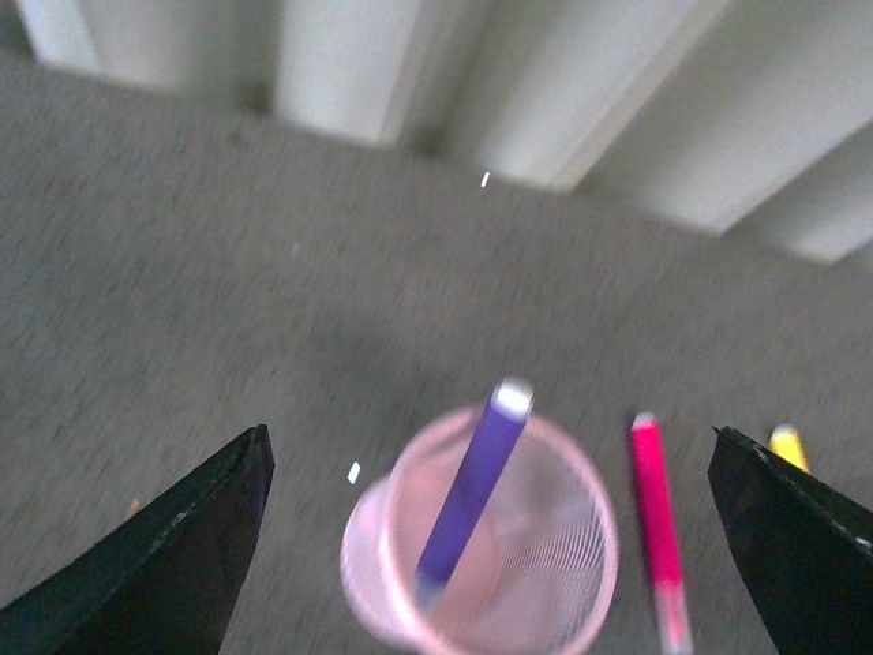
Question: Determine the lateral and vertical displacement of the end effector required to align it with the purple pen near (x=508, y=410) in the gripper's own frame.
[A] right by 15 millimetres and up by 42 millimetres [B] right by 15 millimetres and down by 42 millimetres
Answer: [B]

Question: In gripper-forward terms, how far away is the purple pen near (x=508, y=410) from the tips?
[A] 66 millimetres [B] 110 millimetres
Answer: [A]

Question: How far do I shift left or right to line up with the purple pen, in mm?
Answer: Right by 15 millimetres

